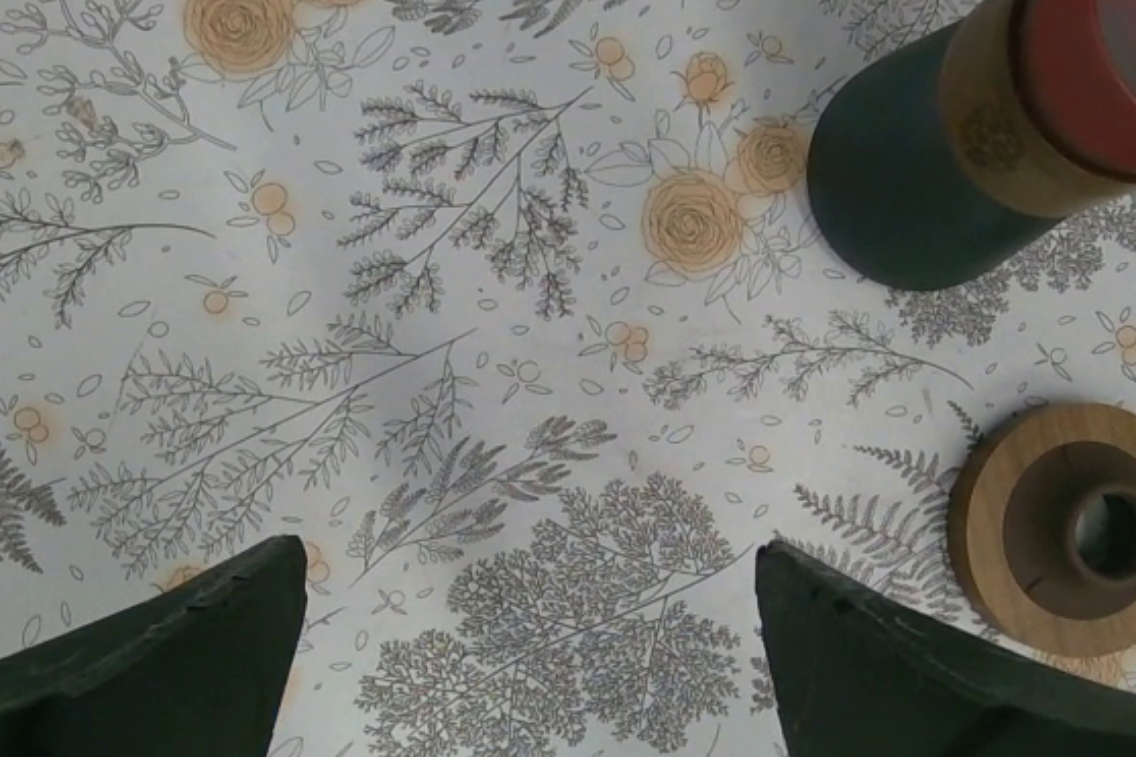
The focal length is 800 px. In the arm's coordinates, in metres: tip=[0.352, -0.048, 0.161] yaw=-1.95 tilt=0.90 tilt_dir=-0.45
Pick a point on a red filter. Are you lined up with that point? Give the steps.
Red filter: pixel (1104, 62)
Going straight down, the gripper lands at: (494, 515)
Error right in the image: about 0.134 m
Error up in the image: about 0.112 m
Image right, in the arm's axes = (cos(yaw), sin(yaw)) = (cos(-1.95), sin(-1.95)) = (-0.370, -0.929)
Image up, in the arm's axes = (-sin(yaw), cos(yaw)) = (0.929, -0.370)
Move = error right * image right + error up * image up = 0.134 * (-0.370, -0.929) + 0.112 * (0.929, -0.370) = (0.054, -0.166) m
New position = tip + move = (0.352, -0.048) + (0.054, -0.166) = (0.406, -0.214) m
Length of the move = sqrt(0.054^2 + (-0.166)^2) = 0.175 m
Lined up (within 0.02 m)? 0.175 >= 0.02, so no
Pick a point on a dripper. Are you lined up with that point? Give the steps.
Dripper: pixel (1049, 534)
Going straight down, the gripper lands at: (494, 515)
Error right in the image: about 0.209 m
Error up in the image: about -0.005 m
Image right, in the arm's axes = (cos(yaw), sin(yaw)) = (cos(-1.95), sin(-1.95)) = (-0.370, -0.929)
Image up, in the arm's axes = (-sin(yaw), cos(yaw)) = (0.929, -0.370)
Move = error right * image right + error up * image up = 0.209 * (-0.370, -0.929) + (-0.005) * (0.929, -0.370) = (-0.082, -0.192) m
New position = tip + move = (0.352, -0.048) + (-0.082, -0.192) = (0.270, -0.240) m
Length of the move = sqrt((-0.082)^2 + (-0.192)^2) = 0.209 m
Lined up (within 0.02 m)? 0.209 >= 0.02, so no
